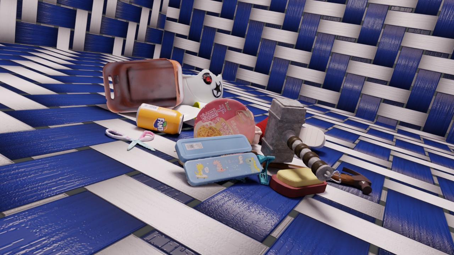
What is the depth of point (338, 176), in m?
0.950
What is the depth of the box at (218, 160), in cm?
80.2
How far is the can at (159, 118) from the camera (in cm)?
105.9
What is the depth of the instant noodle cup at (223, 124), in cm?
97.4
